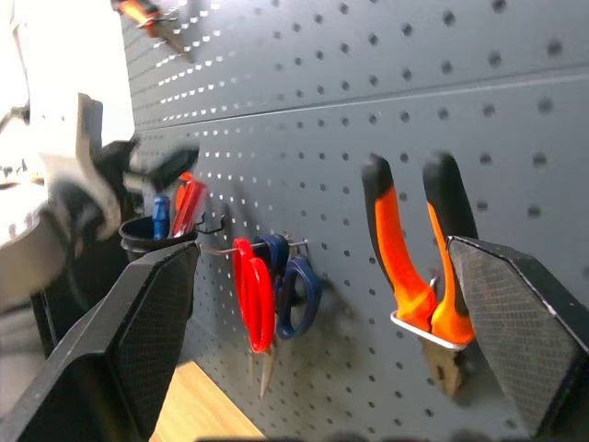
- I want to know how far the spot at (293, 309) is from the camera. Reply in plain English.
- 0.339 meters or so.
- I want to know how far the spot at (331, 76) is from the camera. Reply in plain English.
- 0.258 meters or so.
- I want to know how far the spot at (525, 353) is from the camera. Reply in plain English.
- 0.072 meters or so.
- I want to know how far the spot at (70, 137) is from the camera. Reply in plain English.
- 0.252 meters or so.
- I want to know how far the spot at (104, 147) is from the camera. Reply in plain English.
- 0.289 meters or so.
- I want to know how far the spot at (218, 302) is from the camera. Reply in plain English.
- 0.503 meters or so.
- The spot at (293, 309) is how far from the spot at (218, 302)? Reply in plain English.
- 0.195 meters or so.
